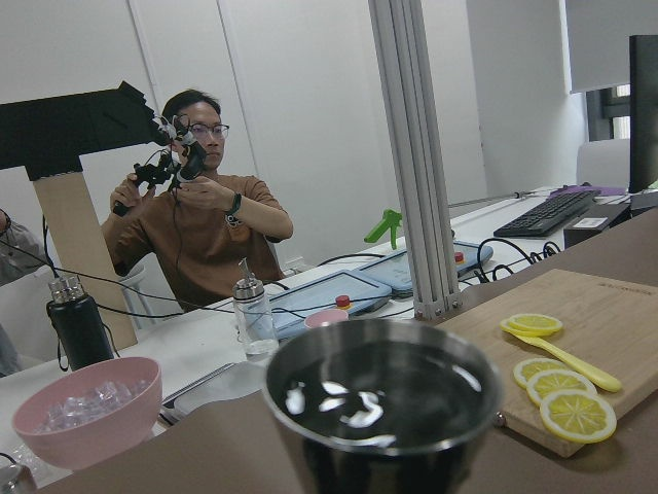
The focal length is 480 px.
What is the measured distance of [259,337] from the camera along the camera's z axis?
0.85 metres

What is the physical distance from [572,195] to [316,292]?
0.95 metres

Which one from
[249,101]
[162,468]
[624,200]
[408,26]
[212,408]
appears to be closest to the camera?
[162,468]

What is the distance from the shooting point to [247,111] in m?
2.33

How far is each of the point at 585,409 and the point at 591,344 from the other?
14.0cm

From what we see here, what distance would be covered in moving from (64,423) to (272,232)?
35.45 inches

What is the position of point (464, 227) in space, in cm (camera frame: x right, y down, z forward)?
(44.0, -7.1, 156.6)

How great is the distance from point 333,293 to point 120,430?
58.9cm

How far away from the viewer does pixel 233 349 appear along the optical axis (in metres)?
0.96

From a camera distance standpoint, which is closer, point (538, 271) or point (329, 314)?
point (538, 271)

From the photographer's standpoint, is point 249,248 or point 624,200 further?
point 249,248

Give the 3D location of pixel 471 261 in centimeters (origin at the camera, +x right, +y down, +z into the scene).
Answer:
(32.7, 2.8, 110.4)

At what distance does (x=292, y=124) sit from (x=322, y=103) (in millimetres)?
199

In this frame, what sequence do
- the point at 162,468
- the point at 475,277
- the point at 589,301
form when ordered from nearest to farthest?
the point at 162,468 → the point at 589,301 → the point at 475,277

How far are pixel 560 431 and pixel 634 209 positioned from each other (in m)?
0.94

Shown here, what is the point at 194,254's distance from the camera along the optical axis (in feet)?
4.75

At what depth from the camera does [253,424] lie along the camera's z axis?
1.658ft

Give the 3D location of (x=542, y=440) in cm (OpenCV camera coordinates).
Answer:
(18.7, 16.8, 42.0)

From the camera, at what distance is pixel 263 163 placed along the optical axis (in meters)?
2.41

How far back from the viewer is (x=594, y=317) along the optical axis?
1.975 ft

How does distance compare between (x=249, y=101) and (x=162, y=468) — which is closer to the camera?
(x=162, y=468)

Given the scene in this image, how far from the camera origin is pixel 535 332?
0.57 m

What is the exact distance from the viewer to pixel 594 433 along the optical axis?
1.308 feet
